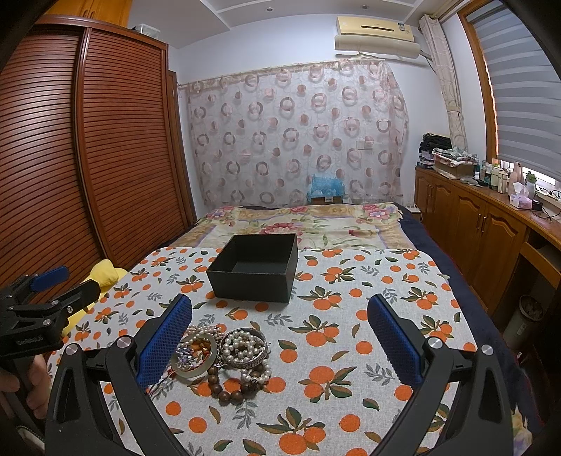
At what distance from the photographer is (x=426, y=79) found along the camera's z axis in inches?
55.38

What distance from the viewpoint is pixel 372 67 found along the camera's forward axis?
1503 millimetres

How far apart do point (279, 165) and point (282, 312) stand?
2.019 m

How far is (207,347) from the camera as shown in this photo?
248 mm

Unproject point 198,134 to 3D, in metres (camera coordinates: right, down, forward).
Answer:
(-0.899, -1.141, 2.095)

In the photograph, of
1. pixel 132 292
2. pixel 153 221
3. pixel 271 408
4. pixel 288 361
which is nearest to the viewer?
pixel 271 408

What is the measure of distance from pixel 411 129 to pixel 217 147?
6.808 feet

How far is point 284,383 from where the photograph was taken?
202 mm

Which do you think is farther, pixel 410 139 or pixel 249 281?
pixel 410 139

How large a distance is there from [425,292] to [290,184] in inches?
79.88

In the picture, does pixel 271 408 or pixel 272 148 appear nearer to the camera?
pixel 271 408

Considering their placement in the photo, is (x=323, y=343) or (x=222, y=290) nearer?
(x=323, y=343)

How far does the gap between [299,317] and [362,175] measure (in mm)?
2038

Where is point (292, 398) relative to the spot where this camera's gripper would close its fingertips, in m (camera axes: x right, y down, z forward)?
(0.013, 0.136, 0.054)

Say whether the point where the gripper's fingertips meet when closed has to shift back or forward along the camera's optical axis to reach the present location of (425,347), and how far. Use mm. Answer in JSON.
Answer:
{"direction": "back", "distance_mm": 71}

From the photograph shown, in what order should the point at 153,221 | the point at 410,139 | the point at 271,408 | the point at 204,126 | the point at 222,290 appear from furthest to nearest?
the point at 204,126 → the point at 410,139 → the point at 153,221 → the point at 222,290 → the point at 271,408

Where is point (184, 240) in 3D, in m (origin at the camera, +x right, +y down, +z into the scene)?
(-0.537, 0.023, 1.149)

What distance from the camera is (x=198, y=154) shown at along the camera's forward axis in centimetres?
219.4

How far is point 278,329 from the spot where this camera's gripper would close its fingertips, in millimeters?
174

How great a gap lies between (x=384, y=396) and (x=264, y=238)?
0.338m

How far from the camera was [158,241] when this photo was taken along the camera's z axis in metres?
1.167

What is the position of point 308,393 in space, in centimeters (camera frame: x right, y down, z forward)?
(3.2, 16.9, 18.6)

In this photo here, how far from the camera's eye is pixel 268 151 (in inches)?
82.48

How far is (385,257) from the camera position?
394mm

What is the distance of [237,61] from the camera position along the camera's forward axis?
170.8 cm

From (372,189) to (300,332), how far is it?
2.082 metres

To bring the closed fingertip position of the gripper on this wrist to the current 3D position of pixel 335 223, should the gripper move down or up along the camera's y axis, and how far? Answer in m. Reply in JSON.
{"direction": "up", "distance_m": 0.116}
